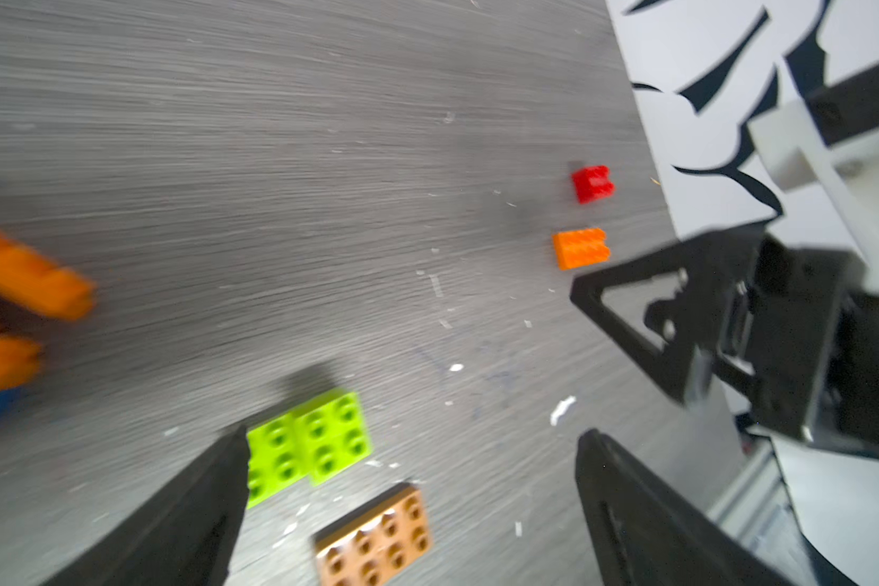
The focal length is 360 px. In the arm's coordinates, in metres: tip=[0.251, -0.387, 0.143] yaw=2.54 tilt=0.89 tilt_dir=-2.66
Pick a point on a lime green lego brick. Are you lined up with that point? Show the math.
Lime green lego brick: pixel (332, 434)
Going straight down, the gripper lands at: (306, 418)
Offset right in the picture ≈ 0.013 m
Offset up in the picture ≈ -0.008 m
Picture right, in the arm's axes = (cos(yaw), sin(yaw)) = (cos(2.54), sin(2.54)) = (-0.824, 0.566)
Picture up, in the arm's axes = (-sin(yaw), cos(yaw)) = (-0.566, -0.824)
Move = offset right × picture right + offset up × picture up = 0.013 × (-0.824, 0.566) + (-0.008) × (-0.566, -0.824) = (-0.006, 0.014) m
Target = tip + move = (0.251, -0.387) + (-0.006, 0.014) = (0.245, -0.373) m
Length of the move = √((-0.006)² + 0.014²) = 0.015 m
Lined up (within 0.02 m)? 0.015 < 0.02, so yes
